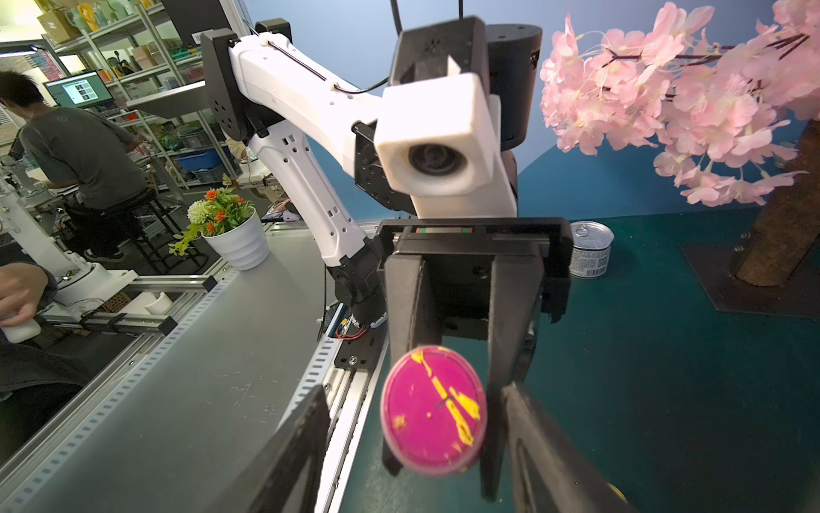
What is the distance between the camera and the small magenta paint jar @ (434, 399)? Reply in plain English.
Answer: About 3.5 in.
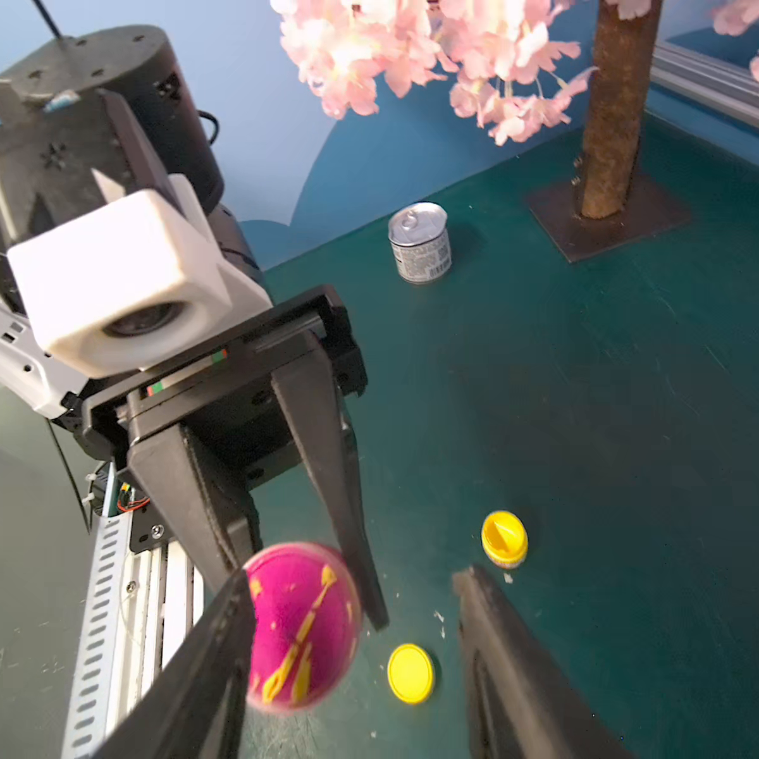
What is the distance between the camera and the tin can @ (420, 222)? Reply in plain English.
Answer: About 21.3 in.
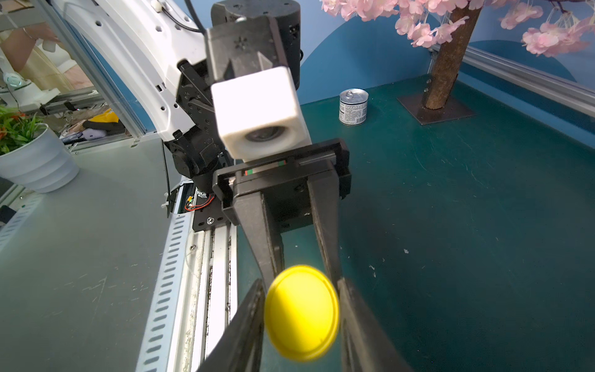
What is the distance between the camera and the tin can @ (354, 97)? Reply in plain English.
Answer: About 21.7 in.
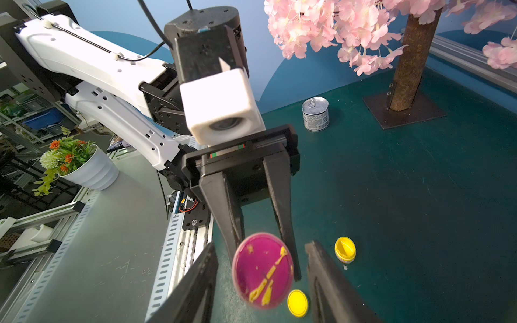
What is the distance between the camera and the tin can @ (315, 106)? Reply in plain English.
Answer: About 20.9 in.
